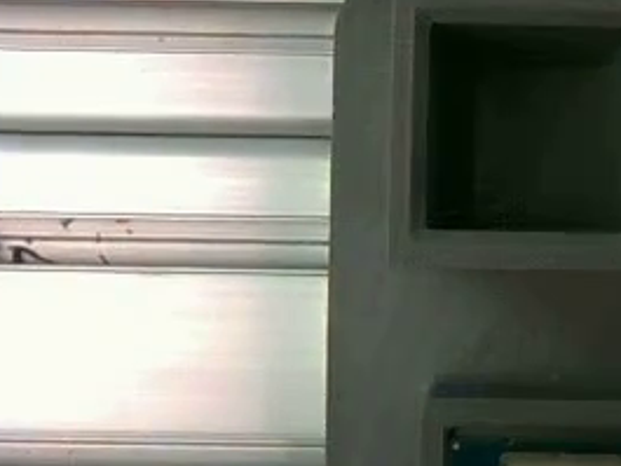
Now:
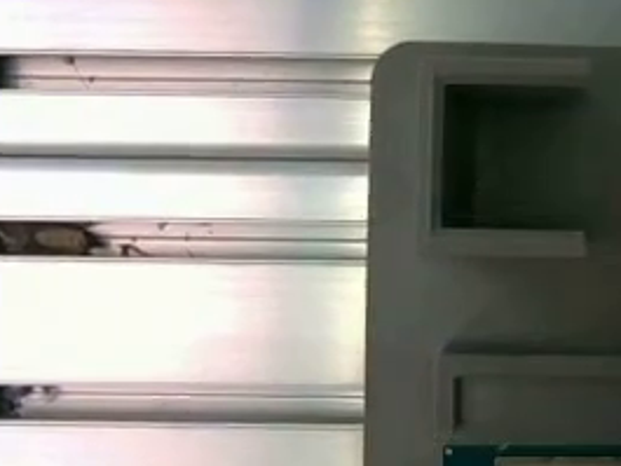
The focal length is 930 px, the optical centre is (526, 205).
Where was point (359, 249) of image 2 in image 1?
[321, 255]
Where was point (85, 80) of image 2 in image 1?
out of view
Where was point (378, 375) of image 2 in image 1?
[345, 425]
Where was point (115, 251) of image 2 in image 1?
[6, 256]
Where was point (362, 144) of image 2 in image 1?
[323, 116]
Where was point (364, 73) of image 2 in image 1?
[326, 24]
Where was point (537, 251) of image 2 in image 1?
[564, 261]
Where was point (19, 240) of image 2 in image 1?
out of view
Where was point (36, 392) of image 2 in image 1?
out of view
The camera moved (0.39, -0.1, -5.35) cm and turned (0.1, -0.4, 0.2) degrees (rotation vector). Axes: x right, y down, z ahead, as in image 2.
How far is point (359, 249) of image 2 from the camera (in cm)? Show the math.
In image 1: (321, 255)
Lens distortion: small
With the camera's turn undone = (321, 255) rotated by (-0.1, 0.4, -0.2) degrees = (328, 257)
Parallax in x = 328 − 359 = -31 px
Pixels from centre = 328 − 526 = -198 px
Depth = (focal length × move right − pixels from centre × move ahead) ÷ parallax = (930 × 0.39 − (-198) × (-5.35)) ÷ (-31) = (362.7 − 1059.3) ÷ (-31) = -696.6 ÷ (-31) = 22.5 cm
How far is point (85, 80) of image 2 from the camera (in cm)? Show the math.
In image 1: out of view, so can't triangulate
Depth by eye ≈ 22.3 cm
